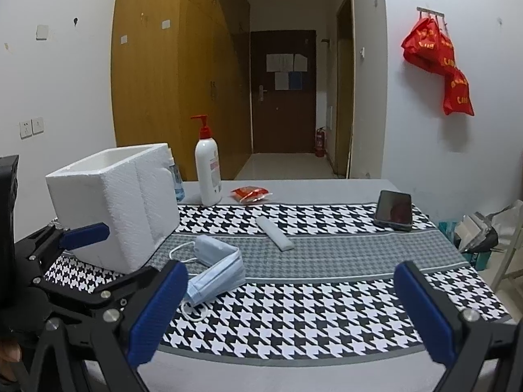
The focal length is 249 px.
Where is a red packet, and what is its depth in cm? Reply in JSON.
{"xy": [250, 193], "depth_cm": 54.1}
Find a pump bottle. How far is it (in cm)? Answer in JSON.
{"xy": [208, 169], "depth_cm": 50.8}
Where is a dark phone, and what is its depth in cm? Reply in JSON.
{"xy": [394, 210], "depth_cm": 48.3}
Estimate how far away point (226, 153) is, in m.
2.595
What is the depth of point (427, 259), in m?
0.342
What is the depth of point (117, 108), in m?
1.420
